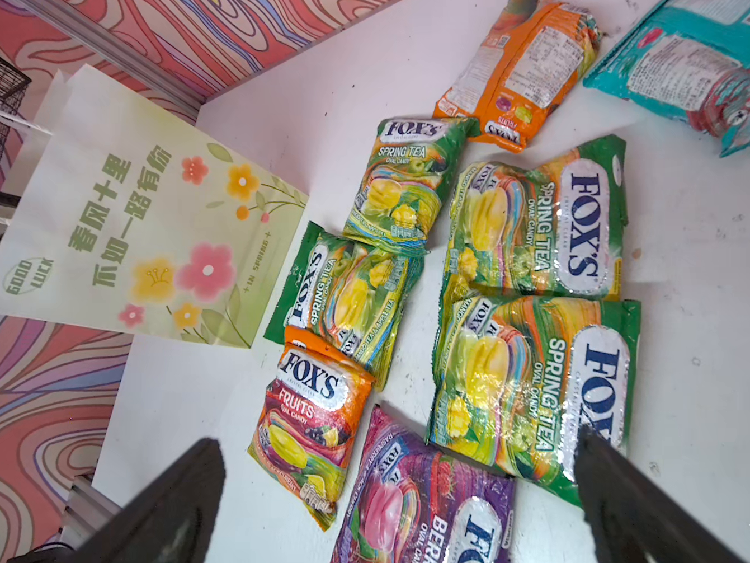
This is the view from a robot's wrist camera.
<question>A person stands in front of the camera, facing it. Which of their hands, left or right, is nearer to the orange packet at [535, 54]?</question>
<answer>left</answer>
<question>Relative to the orange packet at [535, 54], is steering to the right a move away from or toward it?</question>
<answer>toward</answer>
